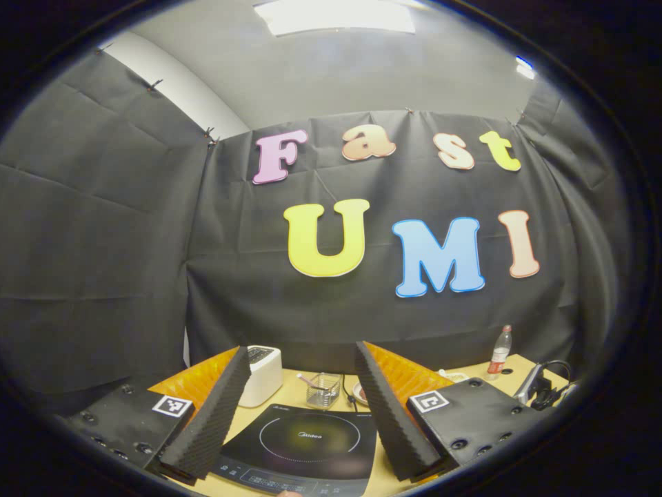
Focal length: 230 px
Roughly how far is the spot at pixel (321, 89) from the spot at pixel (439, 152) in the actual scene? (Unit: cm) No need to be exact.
roughly 214 cm
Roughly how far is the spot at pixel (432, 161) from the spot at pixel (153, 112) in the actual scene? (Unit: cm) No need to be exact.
roughly 157 cm
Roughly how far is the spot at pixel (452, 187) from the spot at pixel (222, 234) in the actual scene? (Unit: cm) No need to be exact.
roughly 111 cm
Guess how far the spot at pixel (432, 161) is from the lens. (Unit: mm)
It's about 921 mm away.
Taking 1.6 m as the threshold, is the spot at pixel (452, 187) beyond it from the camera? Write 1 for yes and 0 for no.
0
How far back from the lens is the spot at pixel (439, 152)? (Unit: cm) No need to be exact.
Depth: 93 cm.
